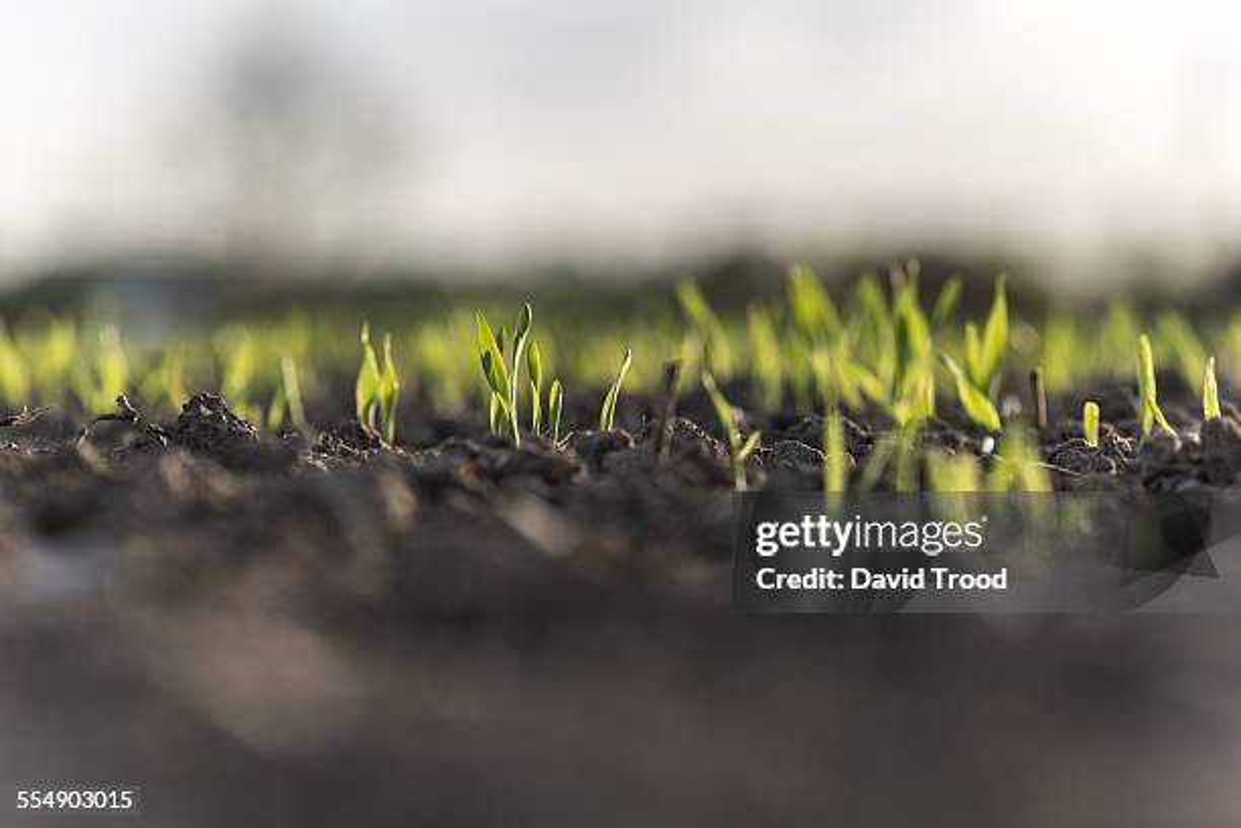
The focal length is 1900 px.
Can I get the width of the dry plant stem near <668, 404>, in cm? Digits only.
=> 0.7
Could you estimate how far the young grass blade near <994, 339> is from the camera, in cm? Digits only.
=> 98.4
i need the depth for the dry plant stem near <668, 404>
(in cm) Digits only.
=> 79.2
